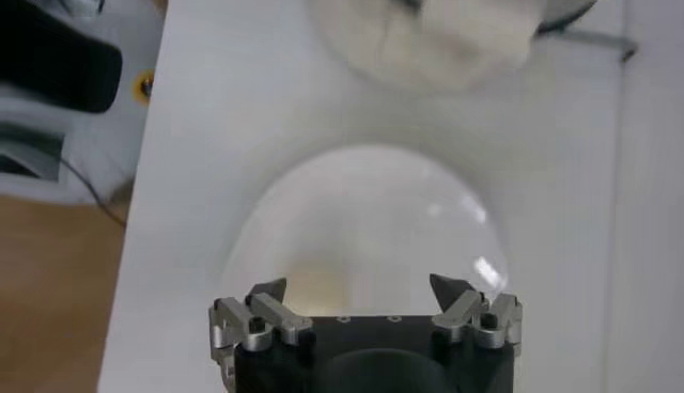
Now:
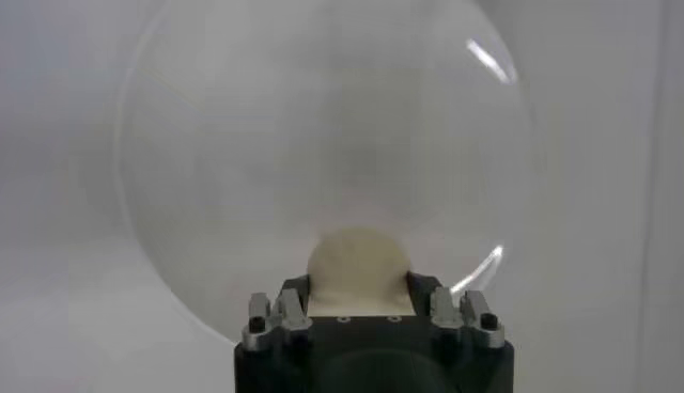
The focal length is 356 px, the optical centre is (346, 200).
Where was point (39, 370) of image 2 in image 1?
out of view
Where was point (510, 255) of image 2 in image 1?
hidden
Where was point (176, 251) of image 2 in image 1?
hidden
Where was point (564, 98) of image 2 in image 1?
[547, 253]
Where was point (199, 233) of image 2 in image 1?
hidden
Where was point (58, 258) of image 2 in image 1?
[169, 343]
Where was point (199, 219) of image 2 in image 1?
hidden
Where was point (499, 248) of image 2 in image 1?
hidden
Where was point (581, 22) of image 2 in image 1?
[561, 198]
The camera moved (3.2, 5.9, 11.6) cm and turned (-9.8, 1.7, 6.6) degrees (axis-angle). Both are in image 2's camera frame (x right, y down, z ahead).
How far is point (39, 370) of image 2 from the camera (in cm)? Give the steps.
Match in image 1: out of view, so can't triangulate
Depth by eye ≈ 24.7 cm
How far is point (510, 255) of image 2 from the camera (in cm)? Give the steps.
Match in image 1: hidden, so can't triangulate
Depth by eye ≈ 33.4 cm
